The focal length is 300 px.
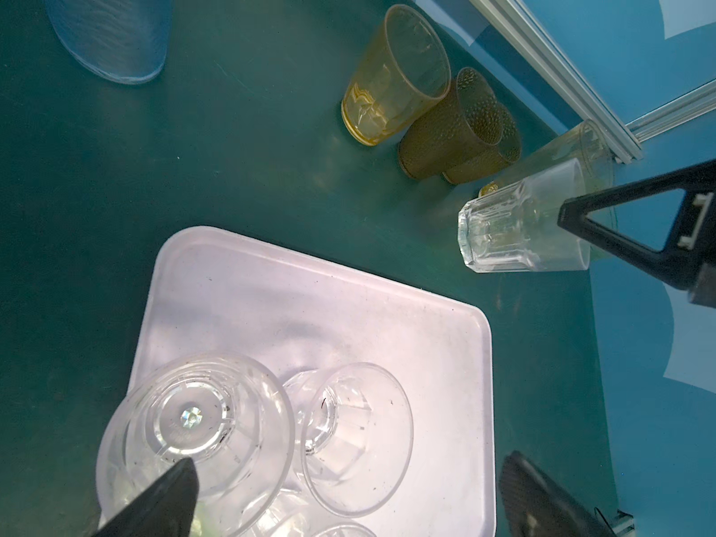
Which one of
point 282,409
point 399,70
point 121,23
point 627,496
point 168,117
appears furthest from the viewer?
point 627,496

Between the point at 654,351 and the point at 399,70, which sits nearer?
the point at 399,70

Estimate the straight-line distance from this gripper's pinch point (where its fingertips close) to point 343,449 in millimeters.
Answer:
181

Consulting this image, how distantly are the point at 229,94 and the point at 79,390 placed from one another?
0.788 ft

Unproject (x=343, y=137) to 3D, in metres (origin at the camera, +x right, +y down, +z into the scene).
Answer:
(-0.017, -0.131, 0.337)

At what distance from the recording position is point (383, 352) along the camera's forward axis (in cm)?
30.4

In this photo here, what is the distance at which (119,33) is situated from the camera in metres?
0.194

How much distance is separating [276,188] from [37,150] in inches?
6.09

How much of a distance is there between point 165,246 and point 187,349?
7.0 cm

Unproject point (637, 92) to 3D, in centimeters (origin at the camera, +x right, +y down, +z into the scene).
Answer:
(51.7, -30.1, 60.3)

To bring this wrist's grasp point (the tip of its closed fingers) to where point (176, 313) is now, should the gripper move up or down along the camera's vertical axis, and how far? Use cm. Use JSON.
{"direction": "up", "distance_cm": 2.8}

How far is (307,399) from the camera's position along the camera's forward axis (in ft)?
0.814

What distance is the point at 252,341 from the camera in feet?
0.765

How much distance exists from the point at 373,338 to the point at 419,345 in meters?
0.064

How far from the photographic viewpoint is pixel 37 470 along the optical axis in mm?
155

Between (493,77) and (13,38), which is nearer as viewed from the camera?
(13,38)

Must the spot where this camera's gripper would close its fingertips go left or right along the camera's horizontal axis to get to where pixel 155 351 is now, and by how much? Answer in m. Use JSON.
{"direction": "left", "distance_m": 0.134}

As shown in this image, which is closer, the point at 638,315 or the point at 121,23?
the point at 121,23

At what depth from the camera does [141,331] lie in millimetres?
190

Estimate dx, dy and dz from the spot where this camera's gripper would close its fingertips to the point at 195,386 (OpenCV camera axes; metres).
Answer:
(-0.112, 0.020, 0.114)

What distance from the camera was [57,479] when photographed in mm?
158

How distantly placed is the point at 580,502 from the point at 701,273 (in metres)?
0.502

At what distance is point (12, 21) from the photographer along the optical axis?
0.198 meters

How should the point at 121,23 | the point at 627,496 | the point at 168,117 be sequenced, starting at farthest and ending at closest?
the point at 627,496 > the point at 168,117 > the point at 121,23

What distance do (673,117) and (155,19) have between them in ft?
2.761

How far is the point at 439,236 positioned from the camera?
0.395 m

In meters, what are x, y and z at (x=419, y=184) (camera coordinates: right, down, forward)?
(0.078, -0.097, 0.394)
